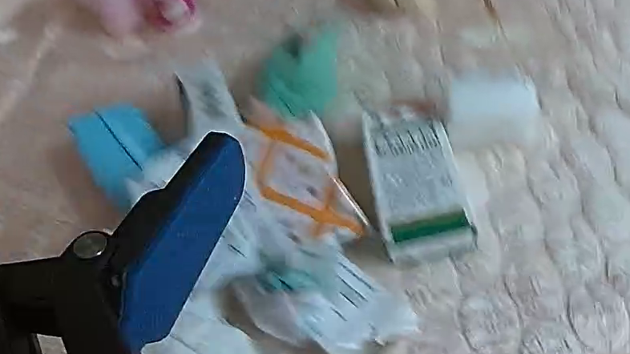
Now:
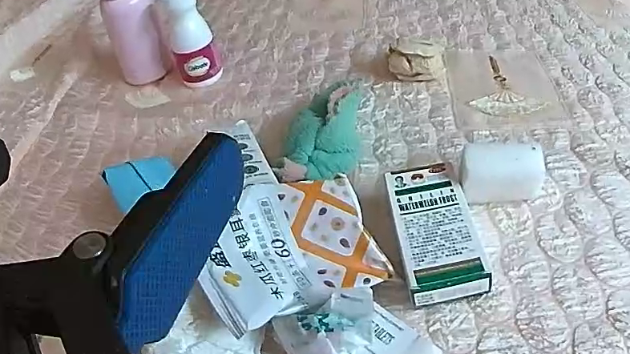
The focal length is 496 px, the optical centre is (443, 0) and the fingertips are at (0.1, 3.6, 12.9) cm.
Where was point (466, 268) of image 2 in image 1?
[447, 220]
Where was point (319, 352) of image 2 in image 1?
[280, 316]
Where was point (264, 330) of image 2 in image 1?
[225, 291]
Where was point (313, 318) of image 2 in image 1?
[272, 277]
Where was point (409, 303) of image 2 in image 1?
[385, 259]
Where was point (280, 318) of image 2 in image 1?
[239, 277]
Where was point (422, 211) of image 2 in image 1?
[401, 156]
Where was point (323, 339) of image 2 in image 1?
[284, 302]
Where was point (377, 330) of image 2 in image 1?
[346, 290]
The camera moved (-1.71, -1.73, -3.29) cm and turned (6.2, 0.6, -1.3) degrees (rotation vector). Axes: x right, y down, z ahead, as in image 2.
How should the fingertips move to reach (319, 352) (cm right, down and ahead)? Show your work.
Match in image 1: (280, 316)
Lens distortion: too large to triangulate
Depth ≈ 20.4 cm
Right of the camera ≈ -6.5 cm
Down from the camera ≈ 18.4 cm
From the fingertips = (right, down, depth) − fingertips = (-6.5, 18.4, 20.4) − (0.1, 3.6, 12.9) = (-6.6, 14.8, 7.5) cm
Between the fingers? no
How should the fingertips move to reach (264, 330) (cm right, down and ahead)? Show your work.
Match in image 1: (225, 291)
Lens distortion: too large to triangulate
Depth ≈ 23.4 cm
Right of the camera ≈ -10.7 cm
Down from the camera ≈ 19.8 cm
From the fingertips = (right, down, depth) − fingertips = (-10.7, 19.8, 23.4) − (0.1, 3.6, 12.9) = (-10.8, 16.2, 10.5) cm
Between the fingers? no
